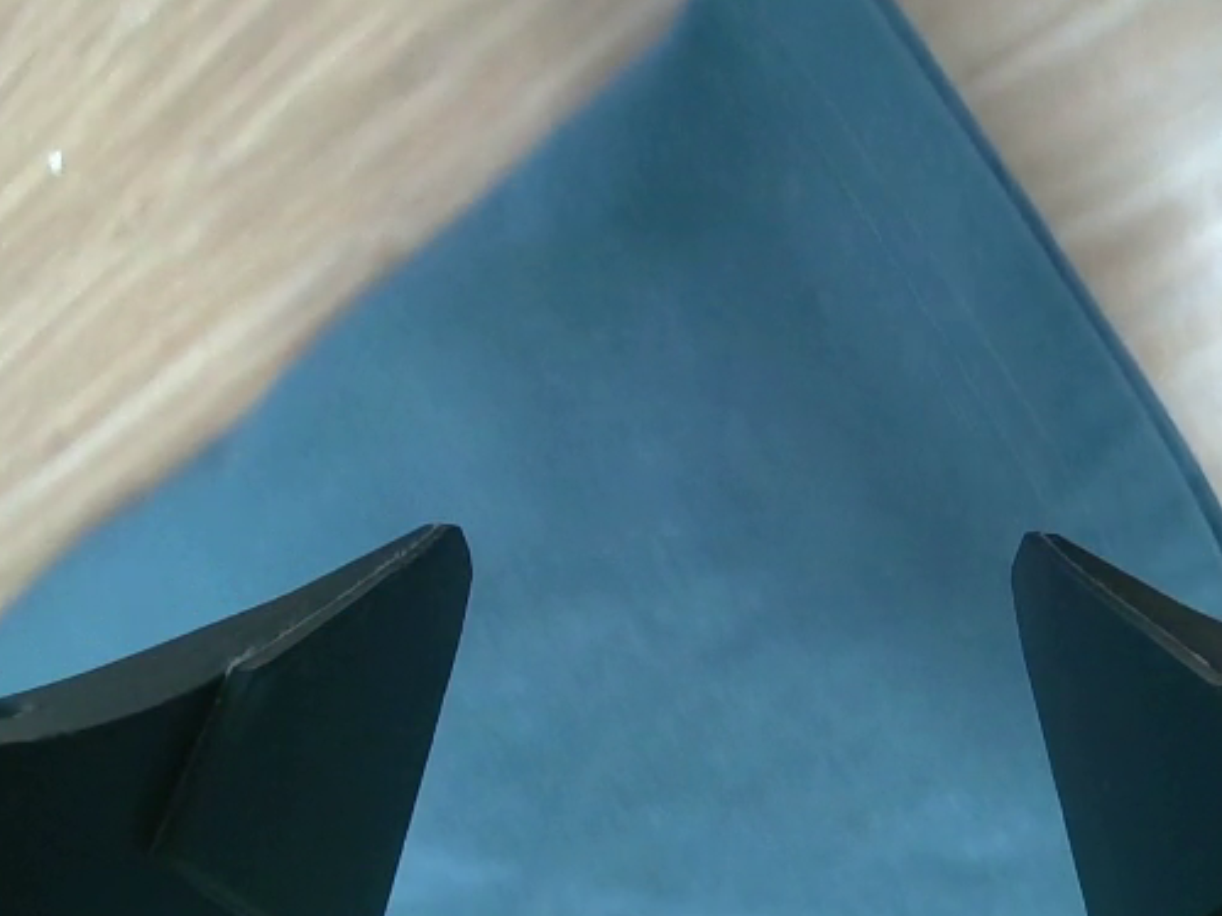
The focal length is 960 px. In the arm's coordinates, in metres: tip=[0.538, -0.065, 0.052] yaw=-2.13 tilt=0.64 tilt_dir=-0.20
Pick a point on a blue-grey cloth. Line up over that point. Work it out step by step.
Blue-grey cloth: pixel (743, 383)
Going straight down, the gripper lands at: (778, 491)
Error right in the picture: about -0.006 m
Error up in the picture: about 0.020 m
Picture right, in the arm's axes = (cos(yaw), sin(yaw)) = (cos(-2.13), sin(-2.13)) = (-0.531, -0.848)
Picture up, in the arm's axes = (-sin(yaw), cos(yaw)) = (0.848, -0.531)
Move = error right * picture right + error up * picture up = -0.006 * (-0.531, -0.848) + 0.020 * (0.848, -0.531) = (0.020, -0.006) m
New position = tip + move = (0.538, -0.065) + (0.020, -0.006) = (0.558, -0.071) m
Length of the move = sqrt(0.020^2 + (-0.006)^2) = 0.021 m
Already lined up (within 0.02 m)? 0.021 >= 0.02, so no
